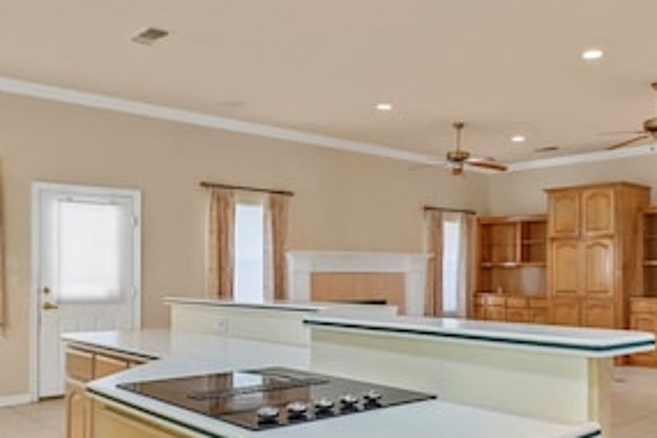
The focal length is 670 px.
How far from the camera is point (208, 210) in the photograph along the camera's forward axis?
7.40 meters

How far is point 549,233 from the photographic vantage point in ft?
28.1

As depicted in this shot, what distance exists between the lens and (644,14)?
419 cm

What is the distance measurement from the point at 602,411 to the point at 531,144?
7349mm

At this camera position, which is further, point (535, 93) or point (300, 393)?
point (535, 93)

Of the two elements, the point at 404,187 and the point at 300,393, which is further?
the point at 404,187

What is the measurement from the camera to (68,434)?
3520 millimetres

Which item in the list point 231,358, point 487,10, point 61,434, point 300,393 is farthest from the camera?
point 61,434

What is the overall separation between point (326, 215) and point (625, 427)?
4562 millimetres

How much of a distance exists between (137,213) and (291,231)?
1.91 metres

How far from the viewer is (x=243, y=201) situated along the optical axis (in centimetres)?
772

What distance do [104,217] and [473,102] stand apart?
12.4 ft

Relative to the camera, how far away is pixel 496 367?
1.69m

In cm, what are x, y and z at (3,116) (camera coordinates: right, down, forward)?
(-278, -87, 629)

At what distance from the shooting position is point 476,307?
32.6ft

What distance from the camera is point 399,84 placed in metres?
6.03

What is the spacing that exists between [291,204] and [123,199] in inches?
79.5

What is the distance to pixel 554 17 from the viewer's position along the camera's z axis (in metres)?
4.31

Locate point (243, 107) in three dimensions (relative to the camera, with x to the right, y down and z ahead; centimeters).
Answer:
(-82, -111, 703)

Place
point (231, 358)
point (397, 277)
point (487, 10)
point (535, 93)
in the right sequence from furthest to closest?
point (397, 277)
point (535, 93)
point (487, 10)
point (231, 358)

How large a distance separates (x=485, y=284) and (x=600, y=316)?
8.45 feet

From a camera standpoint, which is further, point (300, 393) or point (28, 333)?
point (28, 333)

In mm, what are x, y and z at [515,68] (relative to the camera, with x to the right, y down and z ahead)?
(1552, -1230, 5427)
